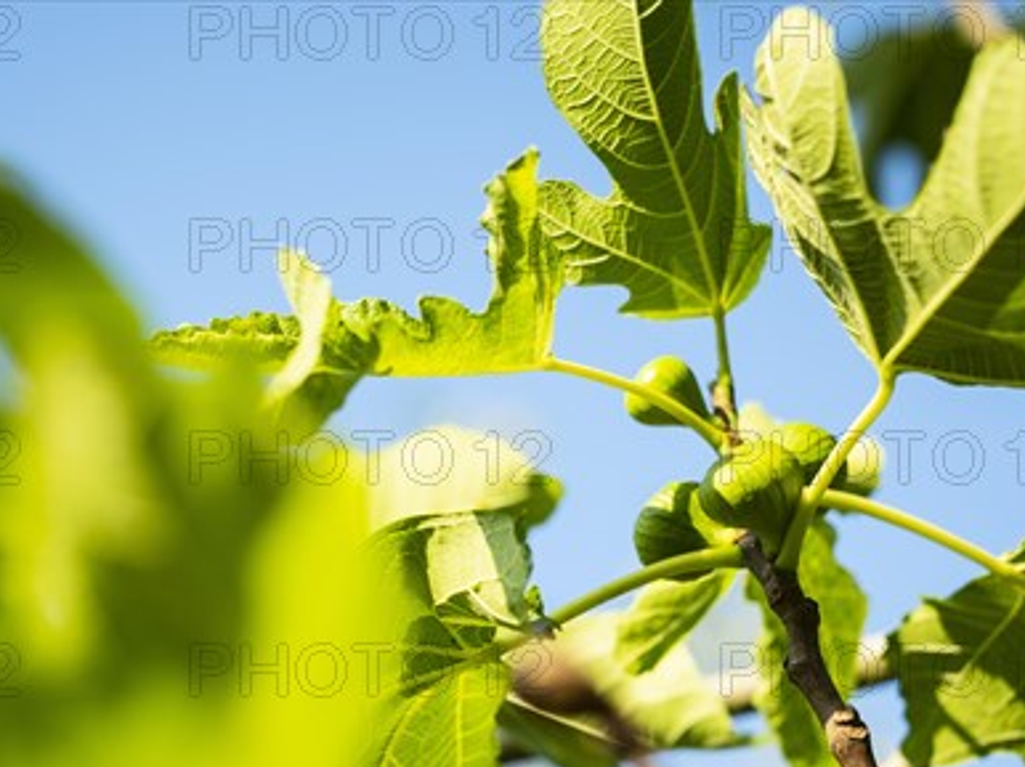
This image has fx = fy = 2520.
Input: Is the small unripe fig at column 755, row 489 at a shallower depth than point column 264, row 720? Write 1 for yes and 0 for no.
Output: 0
Input: How far is the fig fruit cluster from me, looking through this camera in centimetres? No need to be exact.
Output: 66 centimeters
Input: Looking at this photo, is point column 635, row 110 farther from the camera than point column 62, row 516? Write 1 for yes and 0 for no.
Output: 1
Input: In this image, is the leaf stem at column 625, row 587 over 30 centimeters away from the camera? Write 1 for yes and 0 for no.
Output: 1
Input: Point column 500, row 330: more than 40 centimeters from the lens or not? Write 1 for yes and 0 for no.
Output: 1
